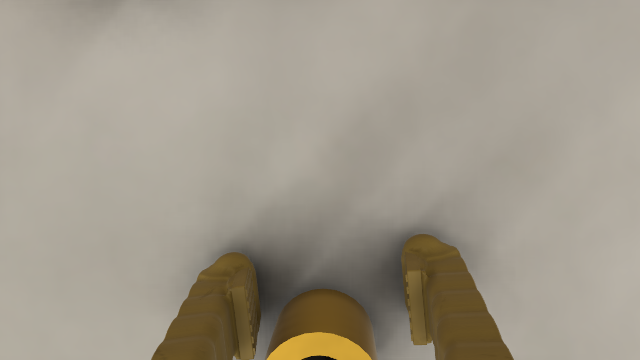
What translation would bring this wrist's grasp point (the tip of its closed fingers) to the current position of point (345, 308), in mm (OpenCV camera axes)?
(7, 9, -7)

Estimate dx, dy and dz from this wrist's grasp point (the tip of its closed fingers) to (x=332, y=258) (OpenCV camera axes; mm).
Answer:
(1, -12, 10)

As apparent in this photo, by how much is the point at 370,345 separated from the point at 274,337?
4.3 cm

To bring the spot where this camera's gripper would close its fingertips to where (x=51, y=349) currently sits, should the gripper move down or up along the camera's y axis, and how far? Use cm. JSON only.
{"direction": "down", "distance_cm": 3.9}

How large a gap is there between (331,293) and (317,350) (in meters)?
0.045

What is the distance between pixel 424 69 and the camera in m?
0.224

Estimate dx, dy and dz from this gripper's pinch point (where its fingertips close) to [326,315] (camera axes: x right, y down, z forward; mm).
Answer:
(-2, 8, -20)

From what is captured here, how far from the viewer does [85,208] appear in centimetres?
24.0

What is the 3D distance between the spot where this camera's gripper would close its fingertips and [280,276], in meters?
0.028

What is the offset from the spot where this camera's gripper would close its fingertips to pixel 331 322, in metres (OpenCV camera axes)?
(0.000, 0.009, -0.027)

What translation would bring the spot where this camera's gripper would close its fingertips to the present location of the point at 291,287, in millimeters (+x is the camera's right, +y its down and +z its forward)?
(-20, 3, 13)

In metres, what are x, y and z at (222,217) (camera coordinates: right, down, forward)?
(-0.050, 0.019, 0.238)

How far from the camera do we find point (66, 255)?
0.800ft

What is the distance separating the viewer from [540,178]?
0.229m

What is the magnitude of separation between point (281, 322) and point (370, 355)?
48 mm

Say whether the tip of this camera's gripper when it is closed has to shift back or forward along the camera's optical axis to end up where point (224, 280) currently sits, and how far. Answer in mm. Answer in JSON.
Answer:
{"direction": "back", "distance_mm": 19}

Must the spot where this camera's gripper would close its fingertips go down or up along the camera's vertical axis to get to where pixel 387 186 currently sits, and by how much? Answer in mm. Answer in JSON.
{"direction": "up", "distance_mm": 49}

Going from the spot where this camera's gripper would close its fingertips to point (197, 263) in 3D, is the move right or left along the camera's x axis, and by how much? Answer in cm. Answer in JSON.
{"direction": "left", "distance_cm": 6.8}

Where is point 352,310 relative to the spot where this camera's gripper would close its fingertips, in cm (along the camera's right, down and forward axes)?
(1.1, 1.0, -0.4)

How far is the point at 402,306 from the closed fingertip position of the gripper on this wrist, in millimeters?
41
